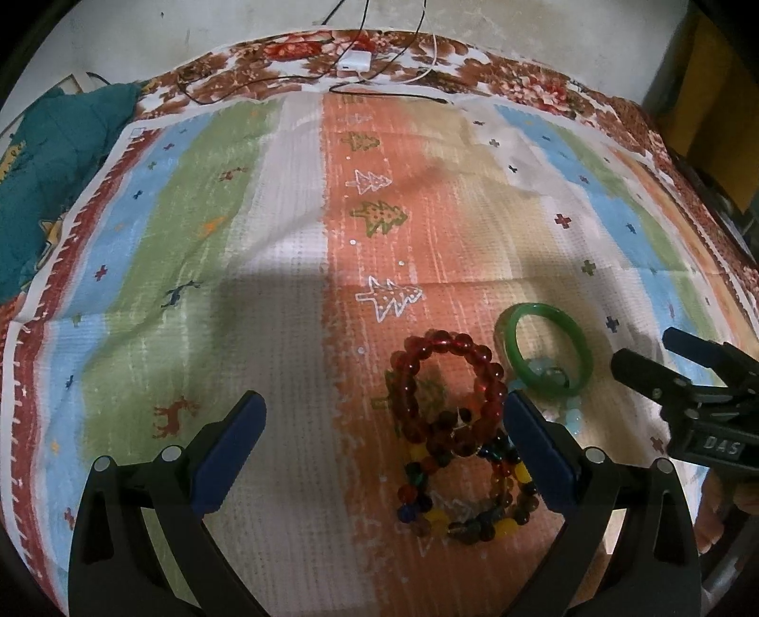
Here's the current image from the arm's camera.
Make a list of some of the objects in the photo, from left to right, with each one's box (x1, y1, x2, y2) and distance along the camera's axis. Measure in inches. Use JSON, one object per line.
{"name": "red bead bracelet", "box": [390, 330, 507, 457], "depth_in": 5.3}
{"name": "multicolored bead bracelet", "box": [390, 331, 539, 544], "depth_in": 5.1}
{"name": "green jade bangle", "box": [496, 303, 593, 399], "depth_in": 7.2}

